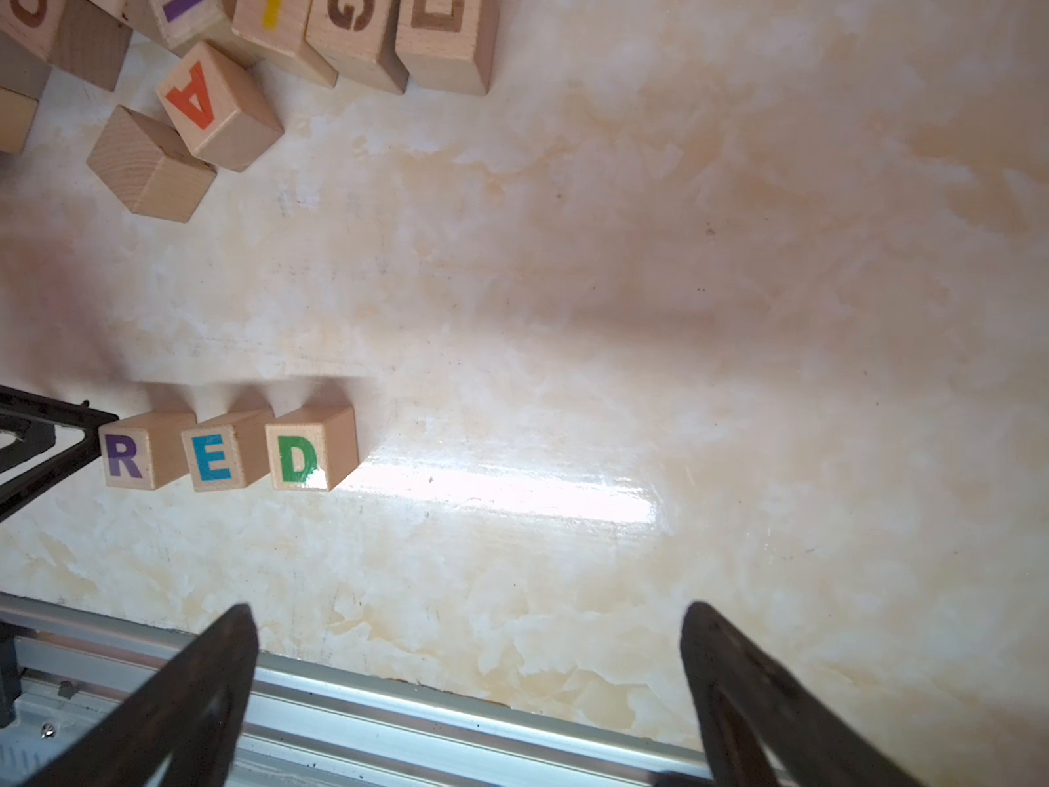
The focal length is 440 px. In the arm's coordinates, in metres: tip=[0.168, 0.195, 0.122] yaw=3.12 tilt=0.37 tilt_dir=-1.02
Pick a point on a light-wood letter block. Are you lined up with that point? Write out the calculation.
Light-wood letter block: at (311, 438)
Where the gripper would land: (513, 461)
Offset right in the picture: about -0.086 m
Offset up in the picture: about 0.013 m
Picture right, in the arm's axes = (cos(yaw), sin(yaw)) = (cos(3.12), sin(3.12)) = (-1.000, 0.022)
Picture up, in the arm's axes = (-sin(yaw), cos(yaw)) = (-0.022, -1.000)
Move = offset right * picture right + offset up * picture up = -0.086 * (-1.000, 0.022) + 0.013 * (-0.022, -1.000) = (0.086, -0.015) m
New position = tip + move = (0.168, 0.195) + (0.086, -0.015) = (0.254, 0.180) m
Distance to move = sqrt(0.086^2 + (-0.015)^2) = 0.087 m
Lined up (within 0.02 m)? 0.087 >= 0.02, so no
